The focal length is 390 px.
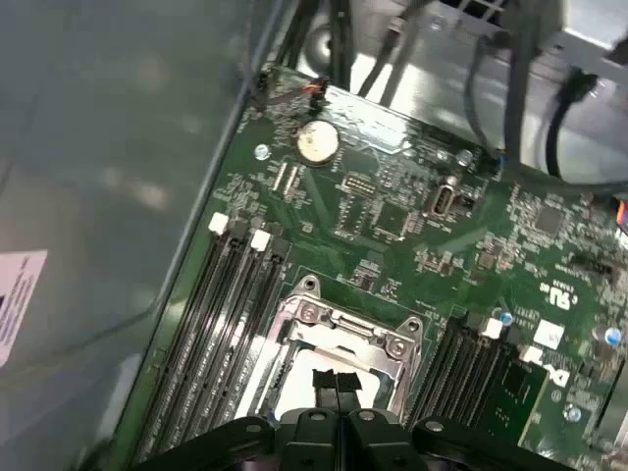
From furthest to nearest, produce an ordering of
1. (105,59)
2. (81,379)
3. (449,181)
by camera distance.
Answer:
(449,181), (81,379), (105,59)

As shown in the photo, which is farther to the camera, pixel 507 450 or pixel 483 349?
pixel 483 349

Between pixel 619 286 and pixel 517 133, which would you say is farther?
pixel 619 286

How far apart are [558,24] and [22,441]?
8.35 inches

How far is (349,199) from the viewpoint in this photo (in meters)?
0.197

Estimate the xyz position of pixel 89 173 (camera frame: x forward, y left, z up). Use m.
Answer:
(0.099, 0.057, 0.017)

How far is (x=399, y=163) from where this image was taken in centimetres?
19.7

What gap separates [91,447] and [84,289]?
0.389ft

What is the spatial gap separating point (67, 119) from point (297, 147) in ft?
0.392

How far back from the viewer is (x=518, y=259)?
0.198 metres

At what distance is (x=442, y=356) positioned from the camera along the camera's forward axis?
195 mm

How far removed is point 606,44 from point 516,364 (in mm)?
138

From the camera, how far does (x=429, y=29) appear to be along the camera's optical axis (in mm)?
208

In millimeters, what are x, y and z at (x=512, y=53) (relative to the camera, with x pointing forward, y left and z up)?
(130, -68, 63)

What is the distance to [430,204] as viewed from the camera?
0.189m

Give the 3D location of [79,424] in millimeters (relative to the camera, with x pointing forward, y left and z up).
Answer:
(165, 101, -79)

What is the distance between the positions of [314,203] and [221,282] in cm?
6.1

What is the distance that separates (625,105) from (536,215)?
0.085 metres

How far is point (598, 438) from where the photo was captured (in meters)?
0.199

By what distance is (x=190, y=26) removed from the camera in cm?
12.0

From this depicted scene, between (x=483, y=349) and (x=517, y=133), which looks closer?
(x=517, y=133)

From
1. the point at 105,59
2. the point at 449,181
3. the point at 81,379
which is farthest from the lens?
the point at 449,181

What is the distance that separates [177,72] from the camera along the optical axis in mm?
123
